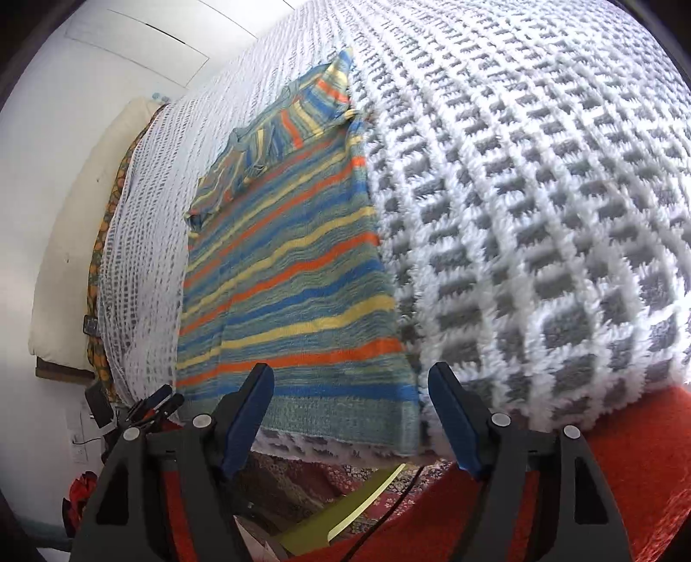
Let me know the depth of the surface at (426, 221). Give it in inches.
6.8 in from the camera.
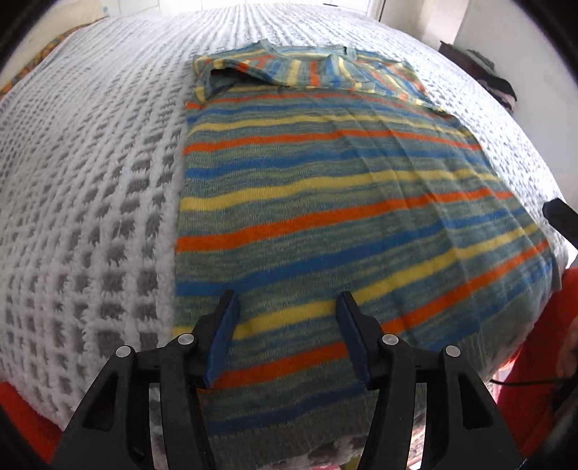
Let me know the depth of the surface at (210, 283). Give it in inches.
4.4 in from the camera.
